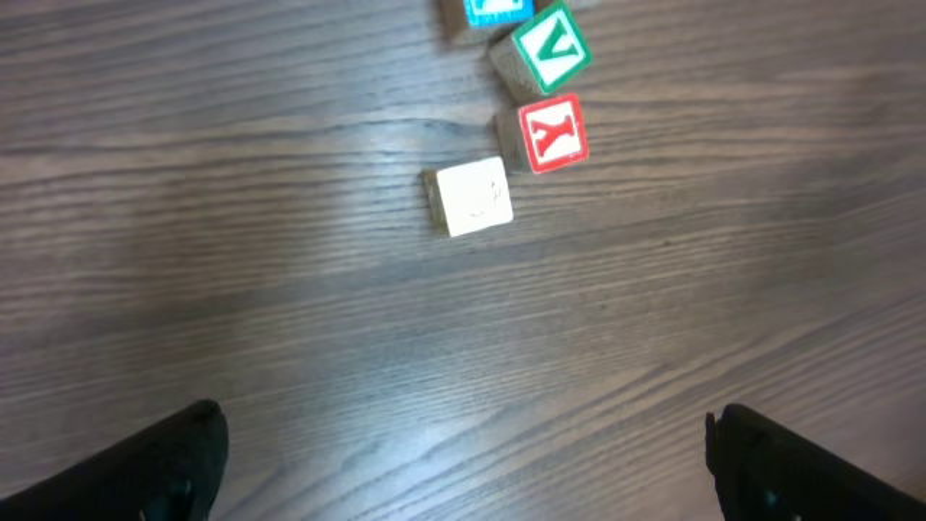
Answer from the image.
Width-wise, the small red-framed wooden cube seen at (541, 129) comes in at 0.040 m.
